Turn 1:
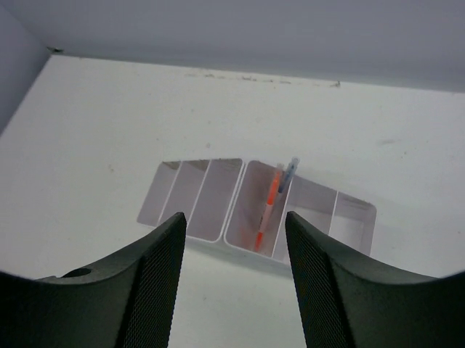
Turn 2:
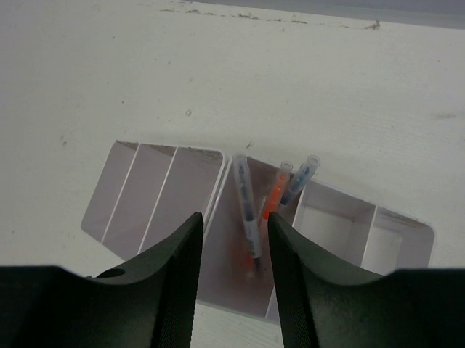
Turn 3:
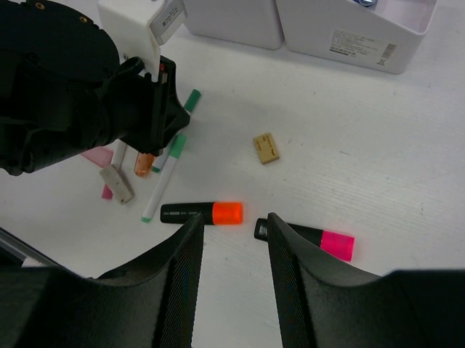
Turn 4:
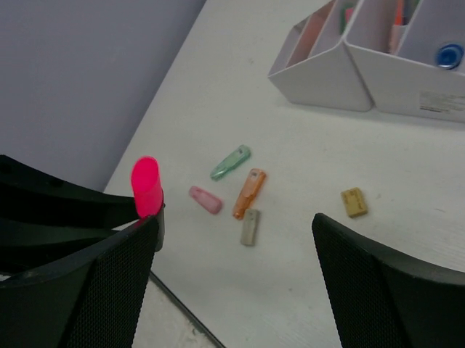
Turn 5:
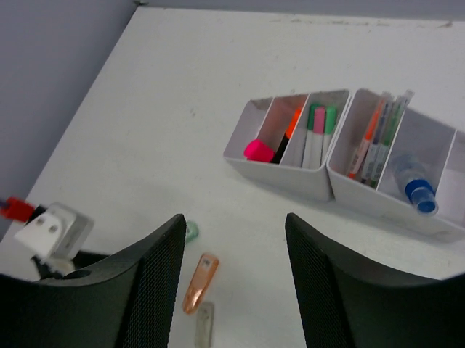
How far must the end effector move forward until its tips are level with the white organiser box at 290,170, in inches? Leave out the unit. 4.6
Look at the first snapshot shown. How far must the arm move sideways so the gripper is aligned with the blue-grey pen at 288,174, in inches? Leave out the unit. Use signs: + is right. 2.2
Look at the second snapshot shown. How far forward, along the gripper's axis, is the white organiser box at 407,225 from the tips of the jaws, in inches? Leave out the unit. 1.2
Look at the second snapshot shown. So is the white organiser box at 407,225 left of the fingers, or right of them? right
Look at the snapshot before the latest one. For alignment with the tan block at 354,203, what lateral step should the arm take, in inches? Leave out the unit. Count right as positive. 5.6
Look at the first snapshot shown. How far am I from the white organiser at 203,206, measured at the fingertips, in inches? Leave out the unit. 6.8
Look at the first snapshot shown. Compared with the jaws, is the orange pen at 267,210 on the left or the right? right
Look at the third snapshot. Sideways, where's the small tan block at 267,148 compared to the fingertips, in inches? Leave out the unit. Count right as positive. 1.4
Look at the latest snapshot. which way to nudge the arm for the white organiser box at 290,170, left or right right
